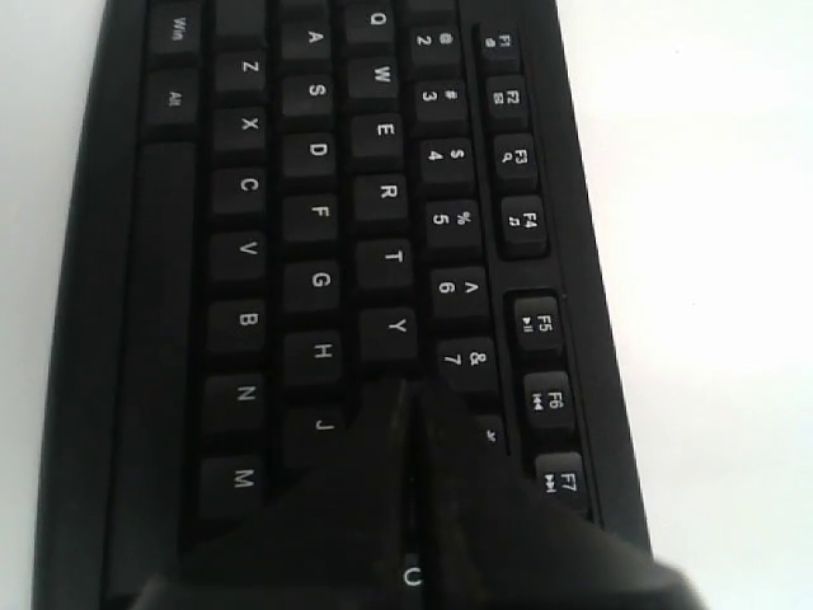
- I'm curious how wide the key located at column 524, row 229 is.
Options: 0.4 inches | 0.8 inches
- 0.4 inches
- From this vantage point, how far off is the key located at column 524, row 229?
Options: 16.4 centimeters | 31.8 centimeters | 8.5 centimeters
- 16.4 centimeters
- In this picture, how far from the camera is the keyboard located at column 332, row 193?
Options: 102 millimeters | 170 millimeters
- 170 millimeters
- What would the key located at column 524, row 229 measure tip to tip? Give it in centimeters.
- 1.6 centimeters
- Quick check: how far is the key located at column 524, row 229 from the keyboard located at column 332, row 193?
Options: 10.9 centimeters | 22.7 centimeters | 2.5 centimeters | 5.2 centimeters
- 5.2 centimeters
